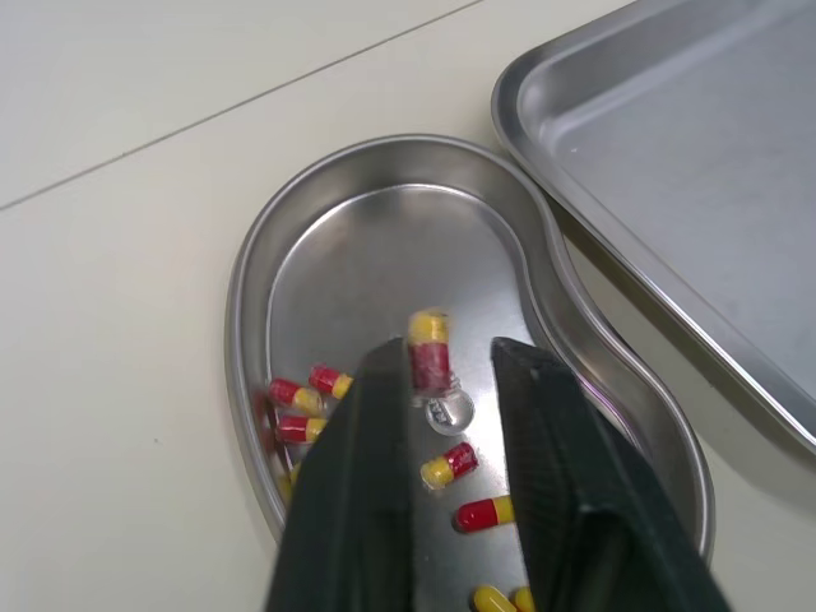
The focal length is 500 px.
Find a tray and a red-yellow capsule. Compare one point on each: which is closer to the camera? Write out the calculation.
Tray: at (661, 120), depth ≈ 21.8 cm
Red-yellow capsule: at (284, 392), depth ≈ 14.7 cm
Depths: 14.7 < 21.8
Closer: red-yellow capsule
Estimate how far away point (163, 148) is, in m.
0.21
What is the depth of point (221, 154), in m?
0.21
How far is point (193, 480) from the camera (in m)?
0.14
